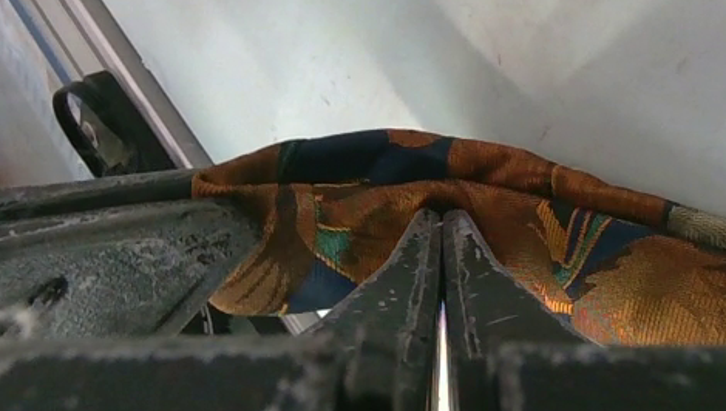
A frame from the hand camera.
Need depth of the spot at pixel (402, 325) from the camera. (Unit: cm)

8.6 centimetres.

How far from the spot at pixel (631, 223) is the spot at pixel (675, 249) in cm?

1.0 centimetres.

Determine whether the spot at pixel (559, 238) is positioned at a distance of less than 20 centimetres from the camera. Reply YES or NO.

YES.

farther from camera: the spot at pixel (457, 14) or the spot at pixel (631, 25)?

The spot at pixel (457, 14).

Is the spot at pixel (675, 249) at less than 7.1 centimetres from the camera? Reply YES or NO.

NO.

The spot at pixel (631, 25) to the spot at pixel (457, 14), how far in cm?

4.3 centimetres.

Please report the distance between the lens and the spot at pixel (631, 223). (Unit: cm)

12.9 centimetres.

